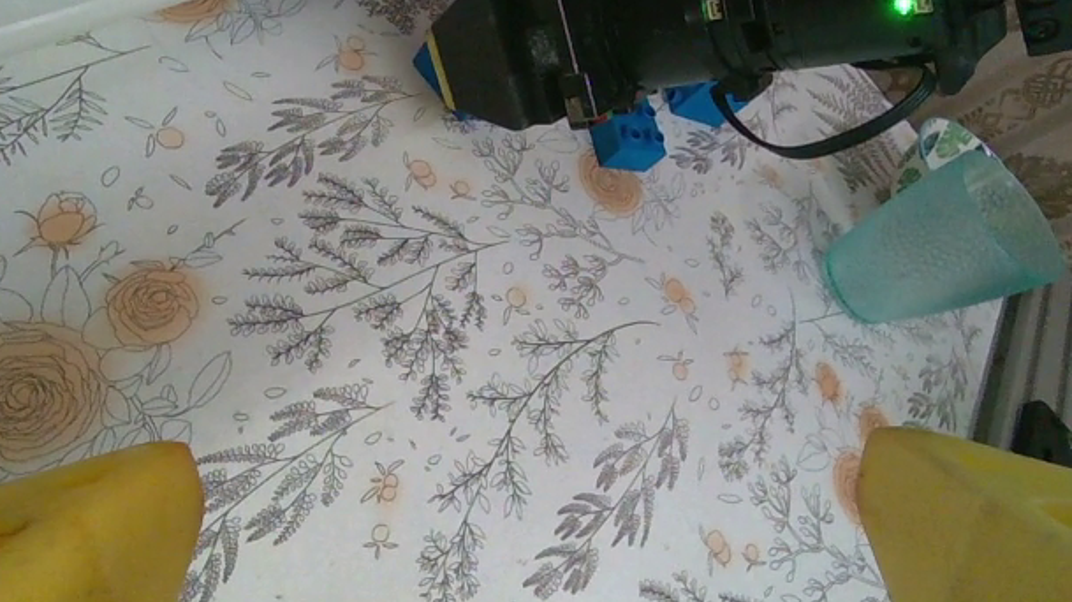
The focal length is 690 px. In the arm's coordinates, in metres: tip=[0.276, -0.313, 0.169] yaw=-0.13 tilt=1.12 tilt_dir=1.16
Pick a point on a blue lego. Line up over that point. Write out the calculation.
Blue lego: at (627, 139)
Where the gripper would land: (283, 584)
Gap right in the picture: about 0.130 m
Gap up in the picture: about 0.206 m
Picture right, in the arm's axes = (cos(yaw), sin(yaw)) = (cos(-0.13), sin(-0.13)) = (0.992, -0.130)
Picture up, in the arm's axes = (-sin(yaw), cos(yaw)) = (0.130, 0.992)
Move = gap right * picture right + gap up * picture up = 0.130 * (0.992, -0.130) + 0.206 * (0.130, 0.992) = (0.156, 0.187) m
New position = tip + move = (0.276, -0.313) + (0.156, 0.187) = (0.432, -0.126) m
Distance to move = sqrt(0.156^2 + 0.187^2) = 0.244 m
Lined up before moving (within 0.02 m)? 0.244 >= 0.02, so no
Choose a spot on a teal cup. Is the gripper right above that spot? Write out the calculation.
Teal cup: at (963, 240)
Where the gripper would land: (283, 584)
Gap right in the picture: about 0.285 m
Gap up in the picture: about 0.155 m
Picture right, in the arm's axes = (cos(yaw), sin(yaw)) = (cos(-0.13), sin(-0.13)) = (0.992, -0.130)
Picture up, in the arm's axes = (-sin(yaw), cos(yaw)) = (0.130, 0.992)
Move = gap right * picture right + gap up * picture up = 0.285 * (0.992, -0.130) + 0.155 * (0.130, 0.992) = (0.303, 0.117) m
New position = tip + move = (0.276, -0.313) + (0.303, 0.117) = (0.579, -0.196) m
Distance to move = sqrt(0.303^2 + 0.117^2) = 0.325 m
Lined up (within 0.02 m)? 0.325 >= 0.02, so no
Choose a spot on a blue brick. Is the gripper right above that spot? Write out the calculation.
Blue brick: at (690, 102)
Where the gripper would land: (283, 584)
Gap right in the picture: about 0.187 m
Gap up in the picture: about 0.260 m
Picture right, in the arm's axes = (cos(yaw), sin(yaw)) = (cos(-0.13), sin(-0.13)) = (0.992, -0.130)
Picture up, in the arm's axes = (-sin(yaw), cos(yaw)) = (0.130, 0.992)
Move = gap right * picture right + gap up * picture up = 0.187 * (0.992, -0.130) + 0.260 * (0.130, 0.992) = (0.219, 0.234) m
New position = tip + move = (0.276, -0.313) + (0.219, 0.234) = (0.495, -0.079) m
Distance to move = sqrt(0.219^2 + 0.234^2) = 0.320 m
Lined up (within 0.02 m)? 0.320 >= 0.02, so no
